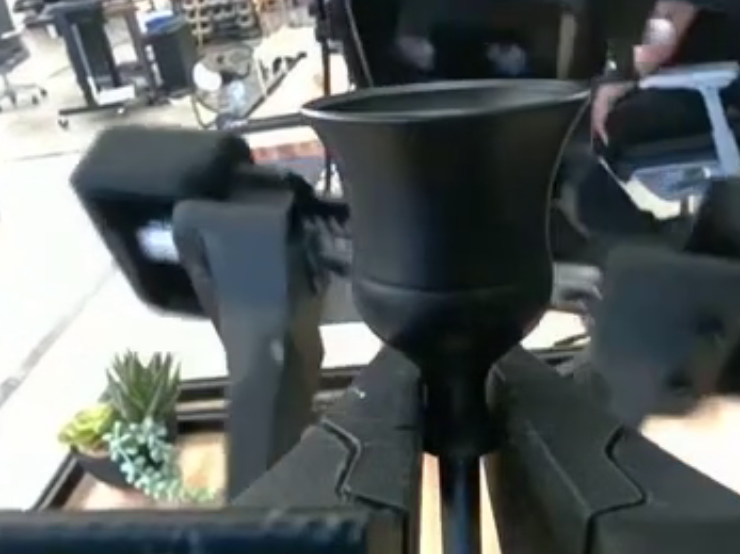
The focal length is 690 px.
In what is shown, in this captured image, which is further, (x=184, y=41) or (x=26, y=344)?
(x=184, y=41)

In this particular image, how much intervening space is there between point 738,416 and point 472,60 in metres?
0.624

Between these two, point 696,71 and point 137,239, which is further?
point 696,71

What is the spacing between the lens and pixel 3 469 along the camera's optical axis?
2120mm

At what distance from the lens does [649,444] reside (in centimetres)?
7.1

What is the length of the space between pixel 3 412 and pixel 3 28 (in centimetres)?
396.0

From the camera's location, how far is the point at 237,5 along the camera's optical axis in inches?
205.18

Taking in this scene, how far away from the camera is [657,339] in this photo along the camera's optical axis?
0.140 m

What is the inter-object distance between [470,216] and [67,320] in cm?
310.9

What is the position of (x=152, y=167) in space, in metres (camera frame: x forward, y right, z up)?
(0.165, -0.051, 0.026)

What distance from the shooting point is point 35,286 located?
3.257 m

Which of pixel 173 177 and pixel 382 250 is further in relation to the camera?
pixel 173 177

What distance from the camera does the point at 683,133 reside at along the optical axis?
2132mm

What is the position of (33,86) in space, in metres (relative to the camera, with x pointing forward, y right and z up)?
(5.541, -2.684, 1.525)

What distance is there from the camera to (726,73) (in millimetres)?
1964

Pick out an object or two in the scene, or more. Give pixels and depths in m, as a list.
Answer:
- thin stem (448, 397): 0.090 m

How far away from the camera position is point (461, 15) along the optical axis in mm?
132

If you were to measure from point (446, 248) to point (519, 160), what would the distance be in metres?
0.013
